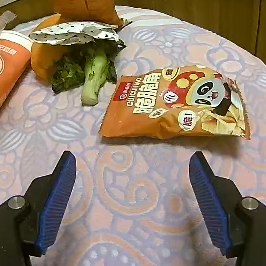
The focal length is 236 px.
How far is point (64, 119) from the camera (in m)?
0.21
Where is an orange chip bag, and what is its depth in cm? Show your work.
Position in the image: (173, 104)
Opposite edges: (108, 103), (243, 100)
Size in the image = √((243 - 108)² + (103 - 100)²) = 135 px
Actual size ≈ 10.8 cm
Depth = focal length × actual size / size in the image = 236 × 10.8 / 135 = 18.9 cm
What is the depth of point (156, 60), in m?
0.24
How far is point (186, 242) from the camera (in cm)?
11.6
